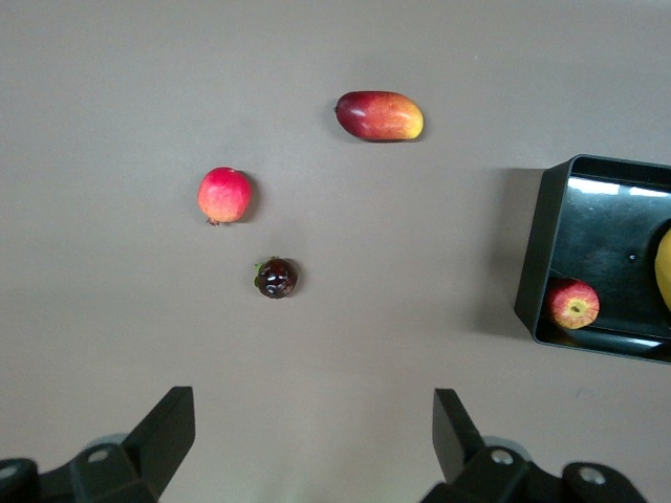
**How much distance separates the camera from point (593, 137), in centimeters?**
It's about 57.1 centimeters away.

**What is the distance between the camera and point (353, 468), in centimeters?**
Around 67.8 centimeters.

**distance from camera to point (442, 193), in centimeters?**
It's roughly 60.0 centimeters from the lens.

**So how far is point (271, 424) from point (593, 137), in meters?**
Somewhere around 0.665 meters.

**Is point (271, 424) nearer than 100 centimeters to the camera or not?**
Yes.

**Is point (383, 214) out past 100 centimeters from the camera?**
No.

